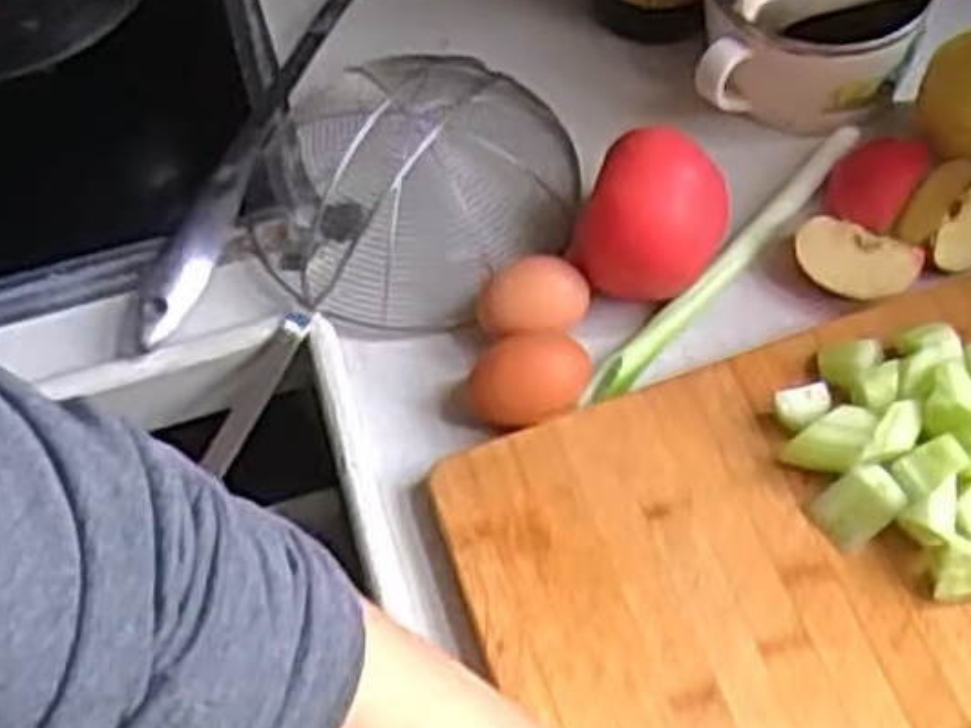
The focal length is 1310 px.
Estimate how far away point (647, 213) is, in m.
0.61
